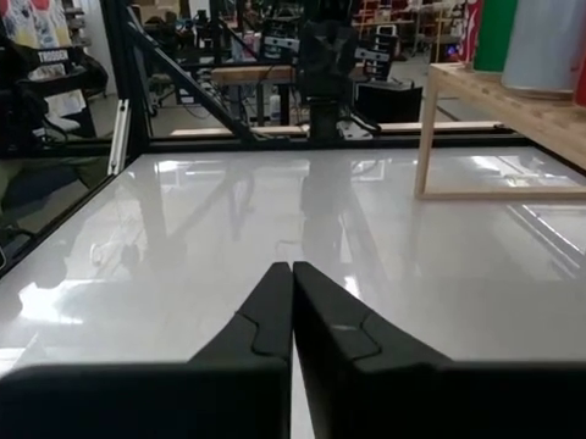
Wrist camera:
I need to know: is the spot at [311, 138] nearer the camera than the spot at [532, 84] is? Answer yes or no.

no

From the camera's viewpoint, is the spot at [517, 287] closer in than the spot at [324, 312]? Answer yes or no.

no

Depth comparison between the spot at [287, 54] and the spot at [59, 338]: which is farther?

spot at [287, 54]

Next, the distance between the spot at [324, 312] and the spot at [59, 338]. Measure in cm. Round it.

31

The spot at [382, 324]: less than 3.3 centimeters from camera? Answer yes or no.

no

